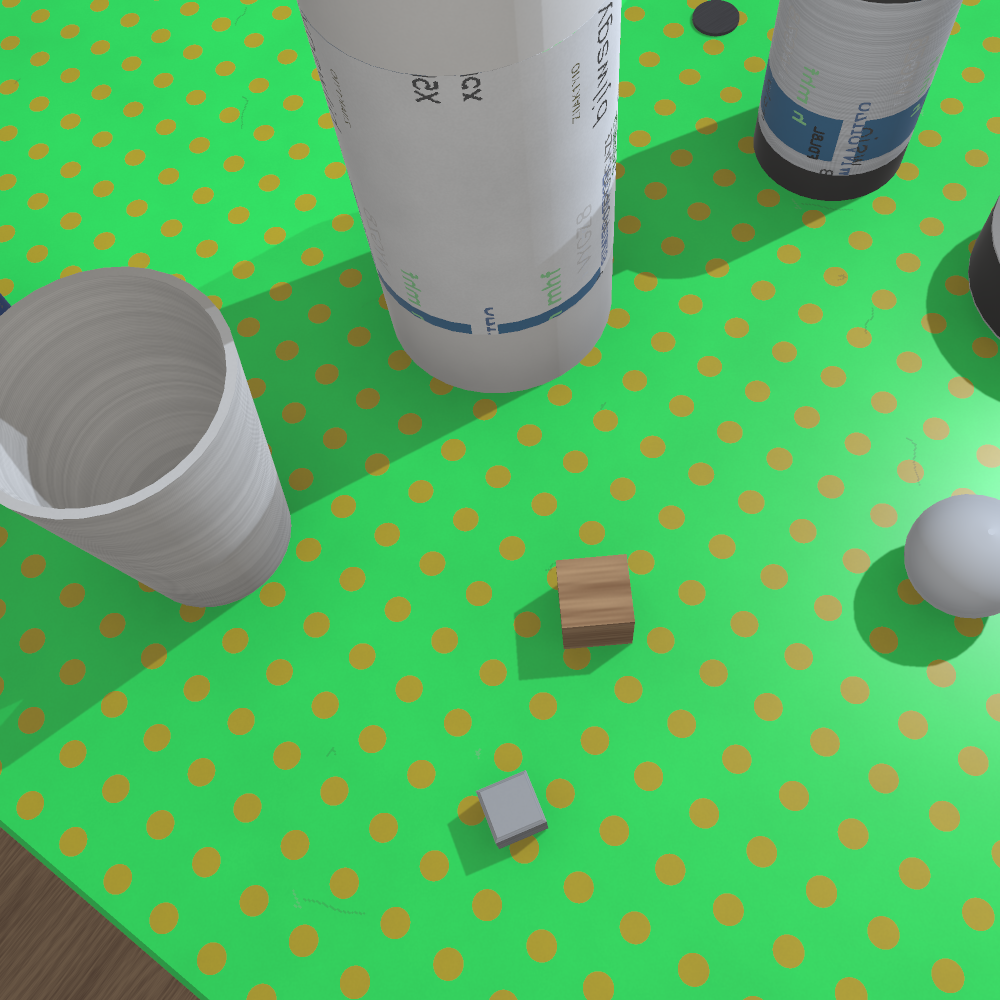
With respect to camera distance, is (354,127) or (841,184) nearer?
(354,127)

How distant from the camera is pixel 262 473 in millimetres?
332

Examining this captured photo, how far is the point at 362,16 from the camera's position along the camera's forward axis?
0.254m

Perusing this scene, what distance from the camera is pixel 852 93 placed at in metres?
0.379

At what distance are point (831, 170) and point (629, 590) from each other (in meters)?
0.193

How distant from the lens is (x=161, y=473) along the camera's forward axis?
0.386 meters

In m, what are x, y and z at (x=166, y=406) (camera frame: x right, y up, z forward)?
(-0.113, 0.032, 0.362)

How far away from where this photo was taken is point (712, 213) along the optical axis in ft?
1.417

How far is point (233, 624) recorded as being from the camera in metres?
0.374

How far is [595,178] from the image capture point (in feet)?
1.066

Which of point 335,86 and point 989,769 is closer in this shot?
point 335,86

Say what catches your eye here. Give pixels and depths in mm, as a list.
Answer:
- block (512, 809): 324 mm
- coin (715, 18): 474 mm

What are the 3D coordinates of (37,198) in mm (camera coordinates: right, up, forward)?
(-201, 131, 463)

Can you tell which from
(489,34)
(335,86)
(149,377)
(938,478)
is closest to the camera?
(489,34)

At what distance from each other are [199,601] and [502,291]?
5.84 inches

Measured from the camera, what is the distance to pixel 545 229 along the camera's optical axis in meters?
0.325

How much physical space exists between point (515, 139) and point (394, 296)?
10.1cm

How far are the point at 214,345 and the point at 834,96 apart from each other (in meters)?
0.237
